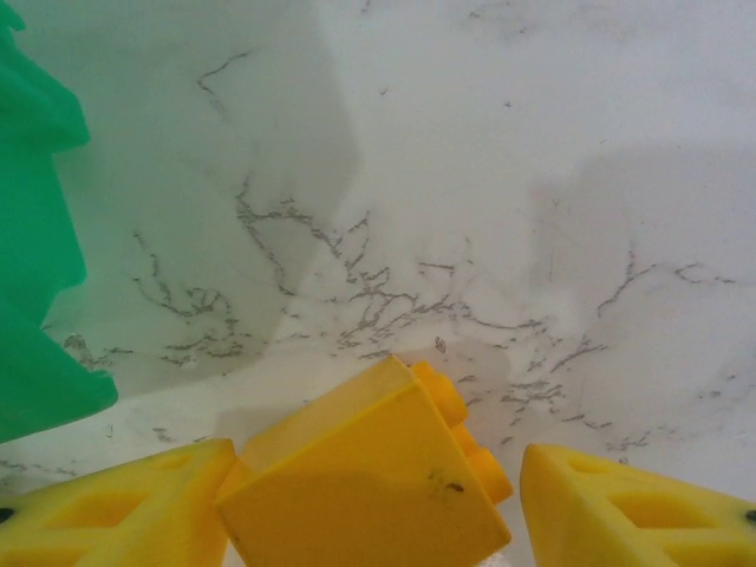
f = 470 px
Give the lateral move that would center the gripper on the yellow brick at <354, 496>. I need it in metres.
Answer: The off-center distance of the yellow brick at <354, 496> from the gripper centerline is 0.004 m left.
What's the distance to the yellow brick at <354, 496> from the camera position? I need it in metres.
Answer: From the lens, the yellow brick at <354, 496> is about 0.073 m away.
